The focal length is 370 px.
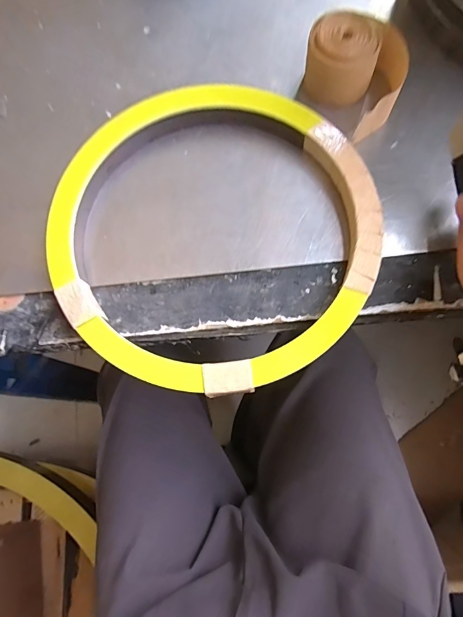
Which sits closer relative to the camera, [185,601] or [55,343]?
[55,343]

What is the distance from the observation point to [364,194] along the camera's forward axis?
10.25 inches

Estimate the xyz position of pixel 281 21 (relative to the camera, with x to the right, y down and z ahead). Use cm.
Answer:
(4.3, -23.4, 33.8)

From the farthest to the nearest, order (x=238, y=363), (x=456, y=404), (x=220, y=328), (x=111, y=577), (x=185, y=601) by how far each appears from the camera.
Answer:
(x=456, y=404) > (x=111, y=577) > (x=185, y=601) > (x=220, y=328) > (x=238, y=363)

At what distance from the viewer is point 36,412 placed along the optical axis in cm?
96.6

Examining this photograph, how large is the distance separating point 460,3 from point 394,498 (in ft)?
1.47

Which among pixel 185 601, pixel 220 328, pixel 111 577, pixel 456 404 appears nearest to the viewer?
pixel 220 328

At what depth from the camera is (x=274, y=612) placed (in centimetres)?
28.9

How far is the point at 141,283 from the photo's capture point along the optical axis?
10.81 inches

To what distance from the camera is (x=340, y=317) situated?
23.5 centimetres

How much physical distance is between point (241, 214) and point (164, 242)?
0.06 m

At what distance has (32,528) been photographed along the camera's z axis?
0.78 m

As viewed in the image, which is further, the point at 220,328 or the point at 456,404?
the point at 456,404

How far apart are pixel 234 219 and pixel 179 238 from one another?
4.3 cm

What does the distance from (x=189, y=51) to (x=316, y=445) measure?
40.0 centimetres

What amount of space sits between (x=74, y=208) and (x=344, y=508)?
0.38 metres

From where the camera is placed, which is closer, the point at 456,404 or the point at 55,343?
the point at 55,343

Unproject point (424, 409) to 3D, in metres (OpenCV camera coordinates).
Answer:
(0.507, 0.266, 0.914)

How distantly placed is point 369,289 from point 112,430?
1.205 ft

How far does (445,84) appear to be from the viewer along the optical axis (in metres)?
0.31

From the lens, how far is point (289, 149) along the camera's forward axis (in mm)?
301

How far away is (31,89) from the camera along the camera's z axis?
1.086ft

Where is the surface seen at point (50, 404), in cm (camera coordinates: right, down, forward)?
(-46.6, 25.5, 98.0)
